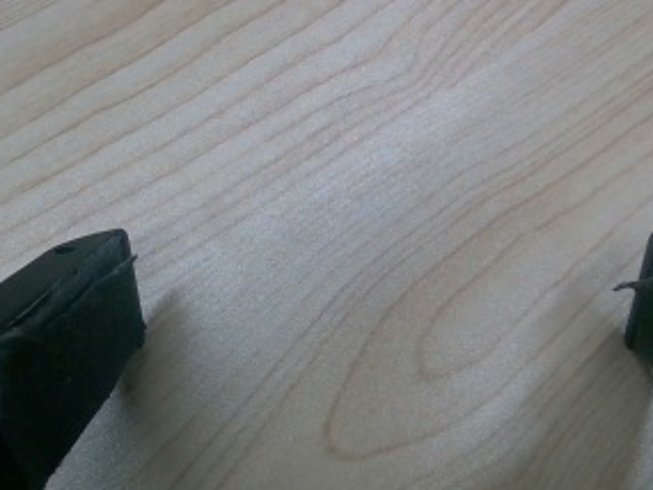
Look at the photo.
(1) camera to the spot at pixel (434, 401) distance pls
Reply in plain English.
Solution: Somewhere near 89mm.
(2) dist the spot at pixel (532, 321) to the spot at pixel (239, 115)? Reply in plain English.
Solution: 78mm or so.
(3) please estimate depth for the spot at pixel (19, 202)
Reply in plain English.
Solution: Somewhere near 109mm.
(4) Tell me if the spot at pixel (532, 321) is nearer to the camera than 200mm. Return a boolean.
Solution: true
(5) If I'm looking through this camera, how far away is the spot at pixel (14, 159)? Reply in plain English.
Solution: It's roughly 113mm from the lens.
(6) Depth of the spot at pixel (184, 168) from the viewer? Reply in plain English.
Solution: It's 111mm away.
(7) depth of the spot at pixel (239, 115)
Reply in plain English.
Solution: Depth: 116mm.
